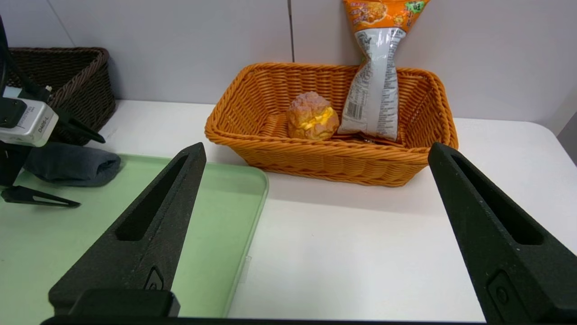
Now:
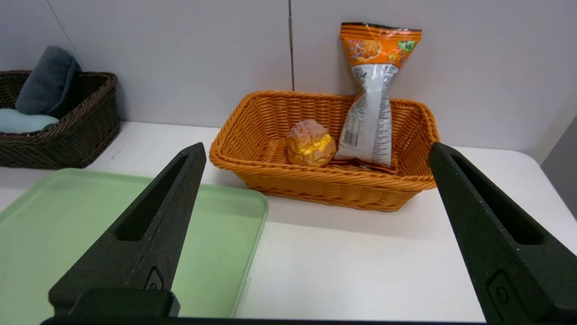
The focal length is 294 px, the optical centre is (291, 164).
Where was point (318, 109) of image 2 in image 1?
[320, 81]
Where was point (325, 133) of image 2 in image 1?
[327, 106]
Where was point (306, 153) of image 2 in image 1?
[308, 127]
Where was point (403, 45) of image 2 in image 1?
[411, 6]
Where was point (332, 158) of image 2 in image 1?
[335, 132]
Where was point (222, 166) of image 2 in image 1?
[219, 141]
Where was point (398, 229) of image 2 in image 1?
[405, 205]
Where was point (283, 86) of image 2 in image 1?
[282, 57]
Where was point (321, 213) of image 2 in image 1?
[323, 190]
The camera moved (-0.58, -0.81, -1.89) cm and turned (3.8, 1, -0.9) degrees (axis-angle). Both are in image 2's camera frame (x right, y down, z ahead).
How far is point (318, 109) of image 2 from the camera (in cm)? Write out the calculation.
Same point in image 1: (320, 81)
Lens distortion: small
Without the rotation = (320, 81) rotated by (-3.8, -1, 0.9) degrees = (316, 102)
Parallax in y = 102 − 109 = -7 px, too small to triangulate
Depth ≈ 49.1 cm
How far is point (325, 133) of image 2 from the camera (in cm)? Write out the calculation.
Same point in image 1: (327, 106)
Lens distortion: small
Without the rotation = (327, 106) rotated by (-3.8, -1, 0.9) degrees = (322, 127)
Parallax in y = 127 − 133 = -6 px, too small to triangulate
Depth ≈ 44.6 cm
